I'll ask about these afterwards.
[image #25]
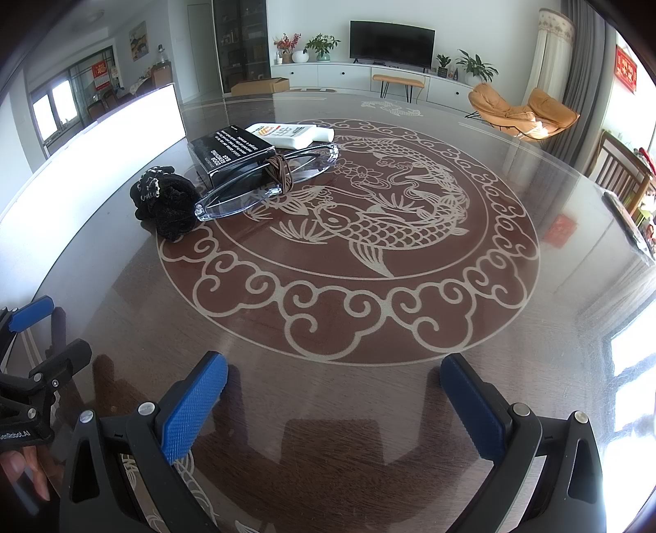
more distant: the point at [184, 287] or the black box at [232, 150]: black box at [232, 150]
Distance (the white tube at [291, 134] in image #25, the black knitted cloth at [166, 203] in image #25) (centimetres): 14.9
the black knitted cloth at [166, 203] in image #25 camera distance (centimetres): 14.5
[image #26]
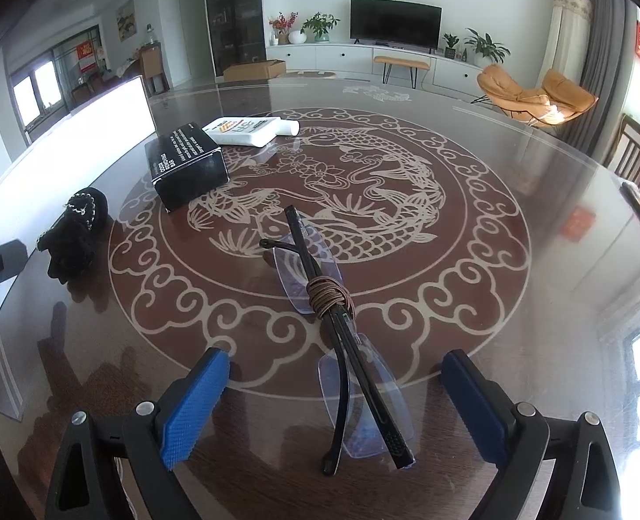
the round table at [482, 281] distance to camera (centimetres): 13.3
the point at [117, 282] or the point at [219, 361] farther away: point at [117, 282]
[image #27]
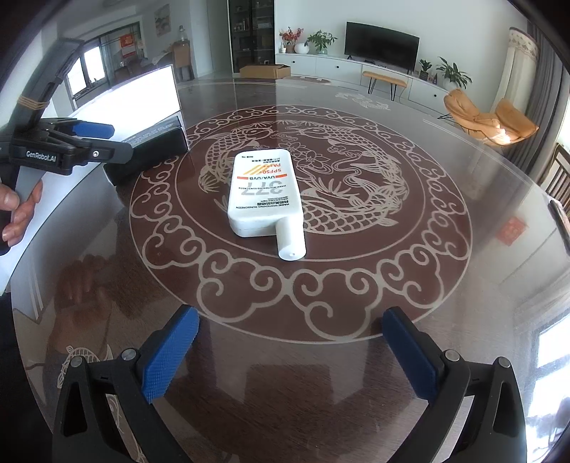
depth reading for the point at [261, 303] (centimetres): 11.5
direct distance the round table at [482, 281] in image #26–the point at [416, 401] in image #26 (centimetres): 8.0
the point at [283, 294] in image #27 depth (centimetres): 11.8
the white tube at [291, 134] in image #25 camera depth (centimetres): 22.8
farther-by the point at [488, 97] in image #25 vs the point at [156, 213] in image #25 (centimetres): 110.5
